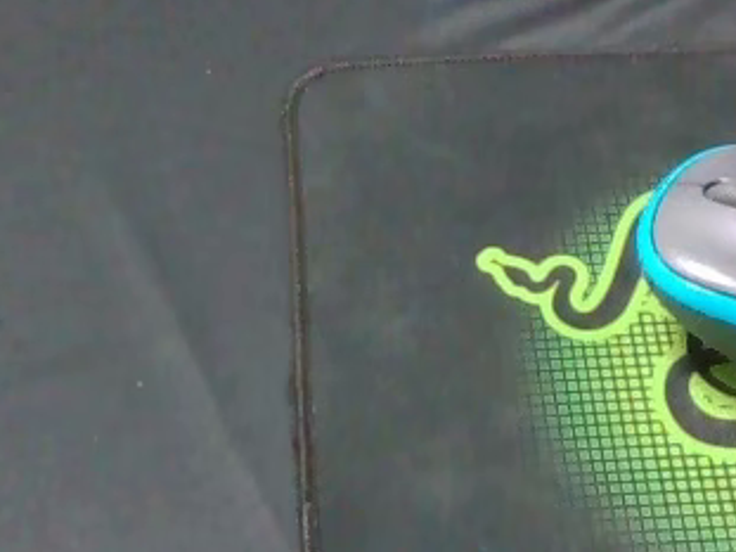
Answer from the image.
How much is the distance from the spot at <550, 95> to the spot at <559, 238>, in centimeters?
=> 5.7 cm
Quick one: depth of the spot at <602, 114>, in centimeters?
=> 46.0 cm
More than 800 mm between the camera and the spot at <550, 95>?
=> no
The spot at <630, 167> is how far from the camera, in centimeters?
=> 44.7 cm
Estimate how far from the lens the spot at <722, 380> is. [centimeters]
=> 40.3 cm
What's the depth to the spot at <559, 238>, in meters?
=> 0.430 m
